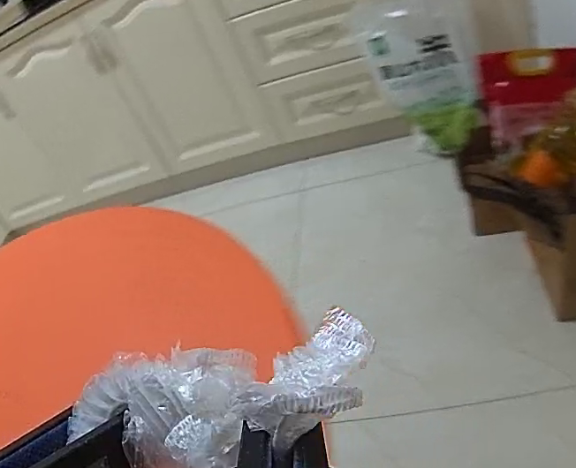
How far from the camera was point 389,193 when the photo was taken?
5.142ft

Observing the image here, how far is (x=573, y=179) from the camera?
0.939 m

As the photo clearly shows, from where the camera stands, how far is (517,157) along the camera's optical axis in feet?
3.424

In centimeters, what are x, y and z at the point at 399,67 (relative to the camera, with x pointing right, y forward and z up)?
(30.8, 145.1, 46.7)

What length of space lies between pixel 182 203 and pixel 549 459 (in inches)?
57.52

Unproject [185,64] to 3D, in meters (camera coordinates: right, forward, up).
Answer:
(-0.309, 1.611, 0.529)

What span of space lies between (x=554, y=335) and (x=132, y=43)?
4.628 feet

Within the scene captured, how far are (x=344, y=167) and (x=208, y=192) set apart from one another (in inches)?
19.70

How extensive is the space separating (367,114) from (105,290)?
4.546ft

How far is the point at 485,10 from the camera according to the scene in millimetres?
1393

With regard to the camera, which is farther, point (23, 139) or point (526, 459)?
point (23, 139)

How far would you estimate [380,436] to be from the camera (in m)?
1.025

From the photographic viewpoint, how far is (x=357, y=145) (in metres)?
1.760

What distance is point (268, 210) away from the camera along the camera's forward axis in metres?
1.711

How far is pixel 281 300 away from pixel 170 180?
1647 millimetres

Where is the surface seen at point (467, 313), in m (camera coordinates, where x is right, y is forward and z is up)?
(0.404, 1.172, -0.171)

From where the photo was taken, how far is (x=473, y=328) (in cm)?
113.7

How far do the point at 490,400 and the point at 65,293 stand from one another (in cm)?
86.4

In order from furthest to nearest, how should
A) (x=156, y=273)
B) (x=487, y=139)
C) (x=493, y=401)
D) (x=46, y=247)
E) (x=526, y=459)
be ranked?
(x=487, y=139), (x=493, y=401), (x=526, y=459), (x=46, y=247), (x=156, y=273)

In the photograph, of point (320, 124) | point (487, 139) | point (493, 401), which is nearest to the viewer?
point (493, 401)

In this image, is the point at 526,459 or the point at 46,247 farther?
the point at 526,459

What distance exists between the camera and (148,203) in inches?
78.74

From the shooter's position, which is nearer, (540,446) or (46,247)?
(46,247)
